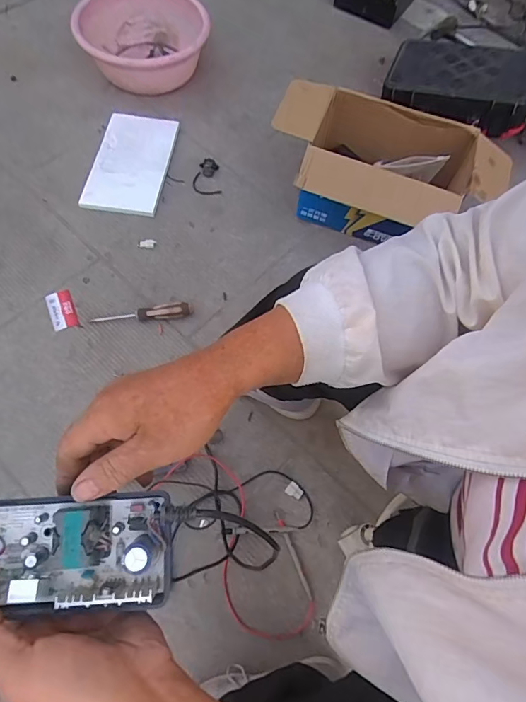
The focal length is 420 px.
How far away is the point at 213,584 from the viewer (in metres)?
0.700

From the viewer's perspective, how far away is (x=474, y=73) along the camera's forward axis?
3.671ft

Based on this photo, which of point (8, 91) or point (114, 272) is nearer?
point (114, 272)

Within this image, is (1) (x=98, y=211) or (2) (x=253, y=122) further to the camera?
(2) (x=253, y=122)

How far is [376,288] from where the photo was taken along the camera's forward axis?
0.999ft

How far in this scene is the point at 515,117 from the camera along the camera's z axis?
107.0 centimetres

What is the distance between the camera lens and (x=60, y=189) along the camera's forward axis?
1.019 meters

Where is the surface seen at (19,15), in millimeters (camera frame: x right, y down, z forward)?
(-733, -1008, 1279)

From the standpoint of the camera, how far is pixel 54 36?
1.255 m

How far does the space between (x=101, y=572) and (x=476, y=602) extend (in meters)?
0.229

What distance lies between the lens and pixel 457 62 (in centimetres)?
113.9

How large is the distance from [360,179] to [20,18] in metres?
1.225

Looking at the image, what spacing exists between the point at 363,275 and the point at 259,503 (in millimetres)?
558

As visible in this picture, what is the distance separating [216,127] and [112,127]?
0.878 ft

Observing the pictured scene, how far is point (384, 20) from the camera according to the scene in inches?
57.95

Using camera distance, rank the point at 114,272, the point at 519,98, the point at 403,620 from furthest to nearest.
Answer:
the point at 519,98 > the point at 114,272 > the point at 403,620

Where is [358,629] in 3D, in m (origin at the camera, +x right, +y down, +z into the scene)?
(0.085, 0.248, 0.379)

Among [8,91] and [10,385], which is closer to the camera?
[10,385]

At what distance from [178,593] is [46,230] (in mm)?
812

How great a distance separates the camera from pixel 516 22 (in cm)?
160.3

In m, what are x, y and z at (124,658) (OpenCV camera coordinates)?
(-0.078, 0.172, 0.238)

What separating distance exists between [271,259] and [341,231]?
0.191m

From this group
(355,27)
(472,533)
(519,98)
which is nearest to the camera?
(472,533)
